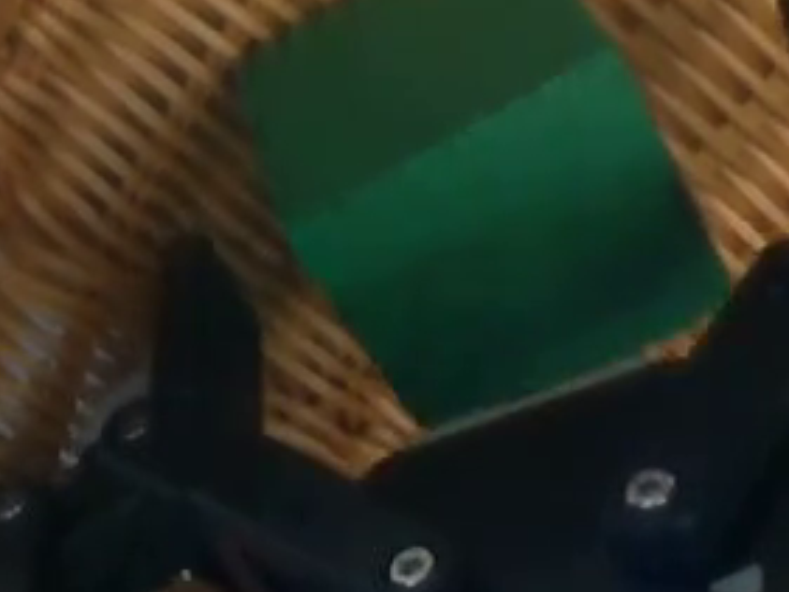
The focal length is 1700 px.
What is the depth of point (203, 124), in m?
0.276
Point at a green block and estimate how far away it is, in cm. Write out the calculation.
Location: (487, 206)
Edge pixels: (320, 280), (637, 88)
Apparent size = sqrt((637 - 320)^2 + (280 - 88)^2) = 371 px
True size ≈ 4.7 cm
Distance = focal length * true size / apparent size = 1700 * 4.7 / 371 = 21.5 cm
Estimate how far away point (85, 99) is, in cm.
27.1
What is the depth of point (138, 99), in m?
0.272
